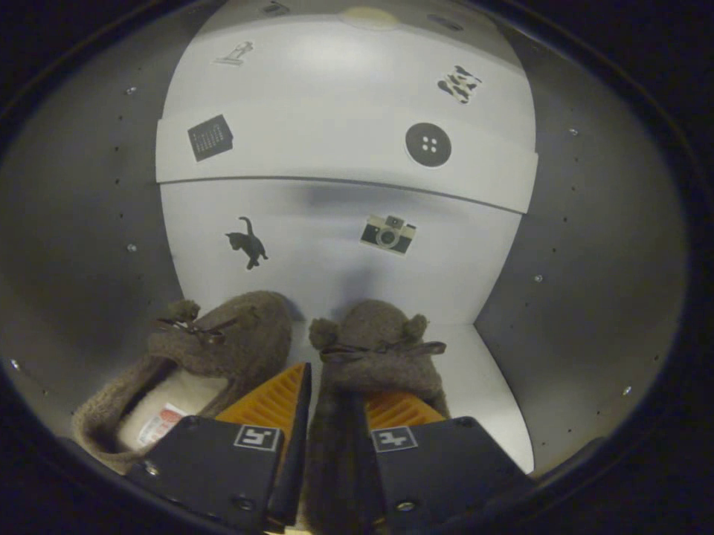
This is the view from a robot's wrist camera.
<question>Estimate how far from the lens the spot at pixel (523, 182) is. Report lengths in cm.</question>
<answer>16.1cm</answer>
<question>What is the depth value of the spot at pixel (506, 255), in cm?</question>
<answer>20.4cm</answer>
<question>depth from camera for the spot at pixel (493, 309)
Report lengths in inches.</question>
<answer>8.6in</answer>
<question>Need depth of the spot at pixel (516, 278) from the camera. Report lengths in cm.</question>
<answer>19.0cm</answer>
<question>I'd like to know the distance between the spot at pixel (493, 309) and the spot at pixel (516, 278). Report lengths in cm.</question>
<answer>4.9cm</answer>
